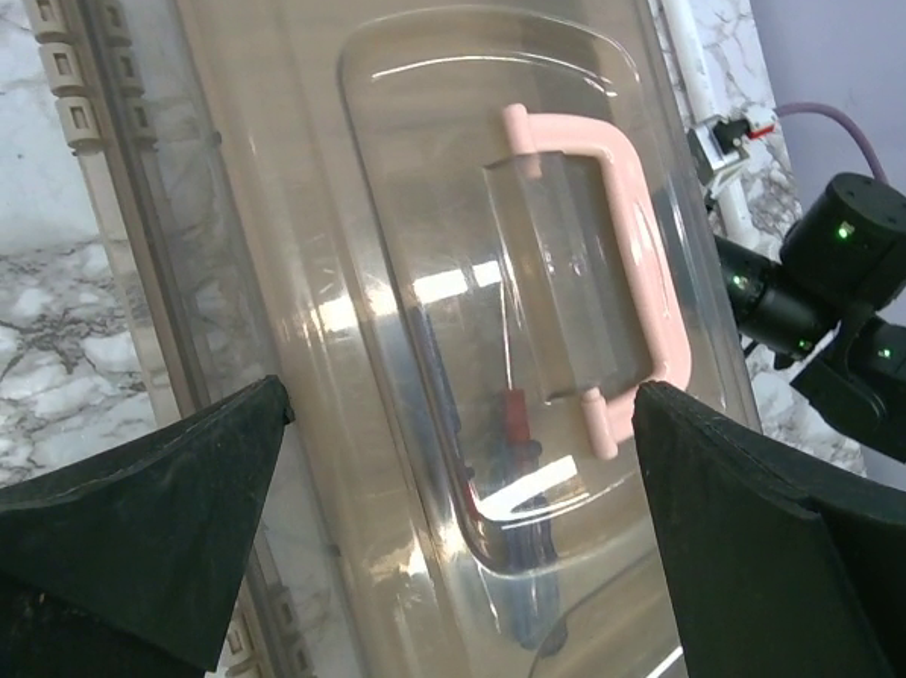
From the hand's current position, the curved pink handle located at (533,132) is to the right.
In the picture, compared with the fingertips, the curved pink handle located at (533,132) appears higher.
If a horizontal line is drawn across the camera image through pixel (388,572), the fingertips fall above it.
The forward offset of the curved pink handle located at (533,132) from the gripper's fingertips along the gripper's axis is 9.1 cm.
